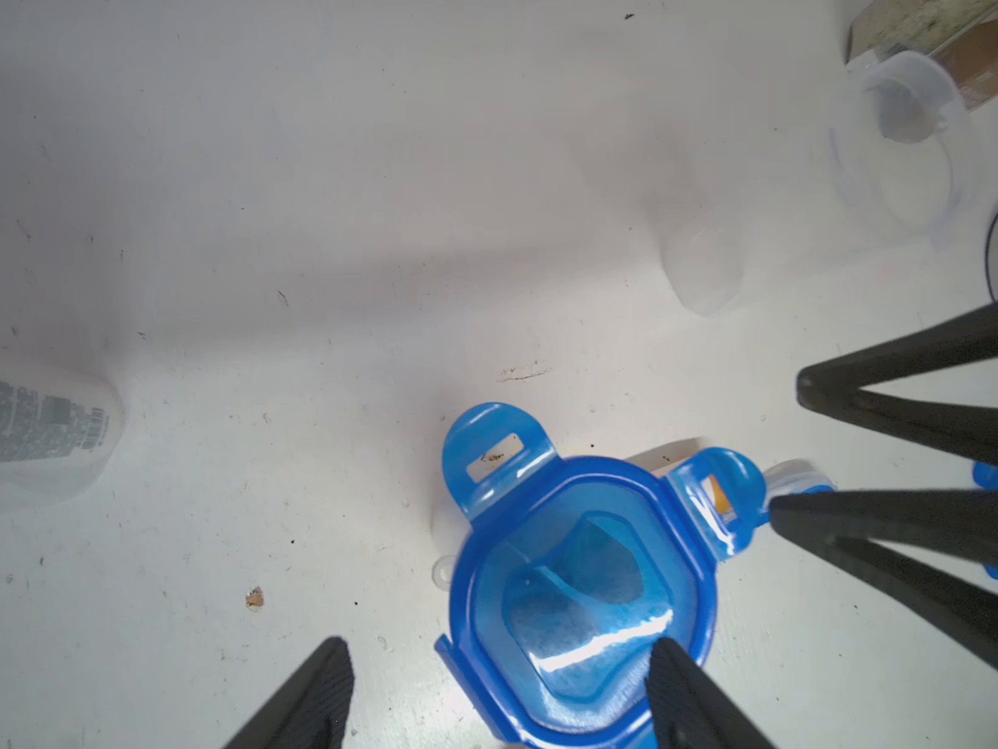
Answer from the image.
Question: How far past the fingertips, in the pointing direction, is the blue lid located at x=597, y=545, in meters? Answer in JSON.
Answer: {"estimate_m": 0.042}

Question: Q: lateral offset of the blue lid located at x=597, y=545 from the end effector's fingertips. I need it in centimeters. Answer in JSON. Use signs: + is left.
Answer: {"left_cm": -3.7}

